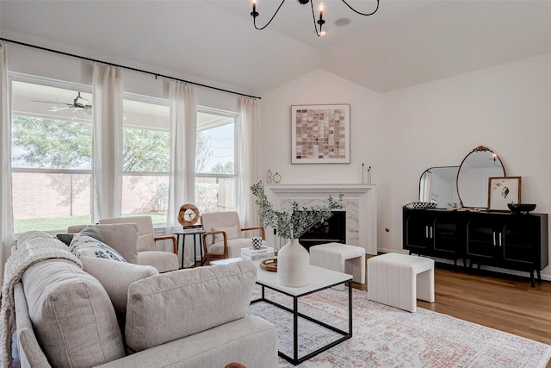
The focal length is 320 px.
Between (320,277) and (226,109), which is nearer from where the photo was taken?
(320,277)

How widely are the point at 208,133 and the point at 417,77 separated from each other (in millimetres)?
3462

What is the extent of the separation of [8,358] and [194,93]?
14.2 ft

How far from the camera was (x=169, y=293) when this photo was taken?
1116mm

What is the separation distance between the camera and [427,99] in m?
4.99

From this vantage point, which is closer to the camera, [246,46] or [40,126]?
[40,126]

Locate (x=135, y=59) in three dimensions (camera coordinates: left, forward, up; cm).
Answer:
(186, 422, 165)

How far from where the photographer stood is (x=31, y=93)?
365cm

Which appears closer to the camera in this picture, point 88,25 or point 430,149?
point 88,25

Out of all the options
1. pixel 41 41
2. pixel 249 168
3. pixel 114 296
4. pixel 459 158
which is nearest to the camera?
pixel 114 296

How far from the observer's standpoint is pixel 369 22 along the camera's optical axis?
4379 millimetres

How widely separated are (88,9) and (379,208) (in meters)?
4.96

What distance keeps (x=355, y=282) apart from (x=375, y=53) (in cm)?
341

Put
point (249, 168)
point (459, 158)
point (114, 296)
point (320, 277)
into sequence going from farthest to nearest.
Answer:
point (249, 168) > point (459, 158) > point (320, 277) > point (114, 296)

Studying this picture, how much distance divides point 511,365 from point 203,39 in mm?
4624

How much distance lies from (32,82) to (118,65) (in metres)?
0.96

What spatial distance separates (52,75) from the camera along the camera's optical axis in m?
3.68

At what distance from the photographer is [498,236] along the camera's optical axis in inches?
153

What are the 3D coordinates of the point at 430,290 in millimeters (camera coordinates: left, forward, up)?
(-1558, 3176, -1070)

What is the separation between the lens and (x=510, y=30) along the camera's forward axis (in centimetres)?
375

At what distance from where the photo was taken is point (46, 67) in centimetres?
364

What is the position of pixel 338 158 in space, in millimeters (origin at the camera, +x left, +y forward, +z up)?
(-1124, 5629, 459)

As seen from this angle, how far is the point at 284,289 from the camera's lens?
7.48 feet
